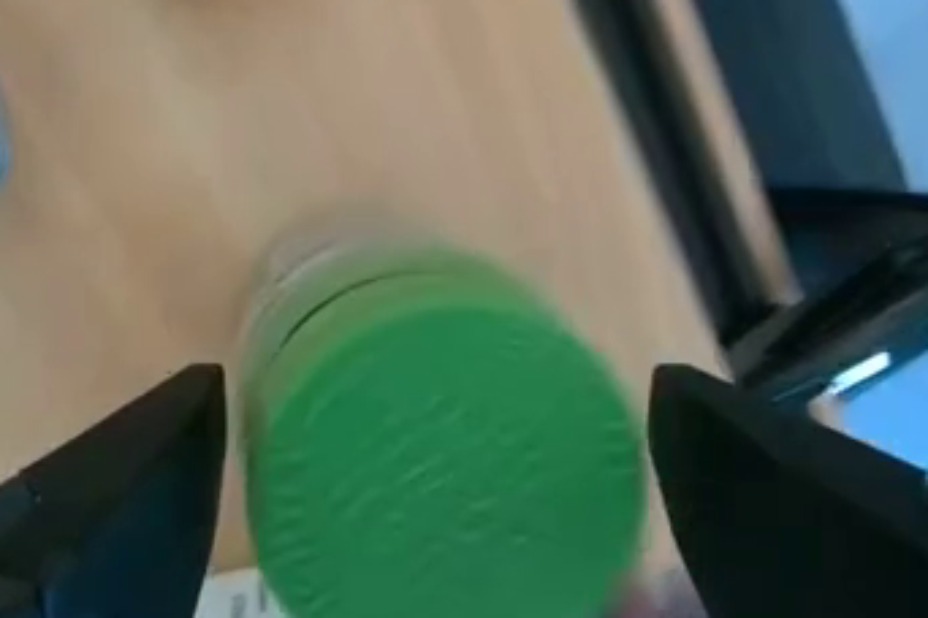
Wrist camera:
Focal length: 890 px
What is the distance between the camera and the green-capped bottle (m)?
0.093
